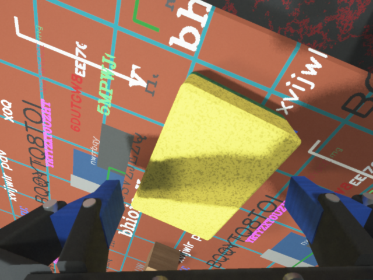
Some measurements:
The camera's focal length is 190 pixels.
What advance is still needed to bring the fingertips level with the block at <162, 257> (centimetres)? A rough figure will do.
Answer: ~4 centimetres.
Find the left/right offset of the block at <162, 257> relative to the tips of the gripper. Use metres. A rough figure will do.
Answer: Left: 0.03 metres.
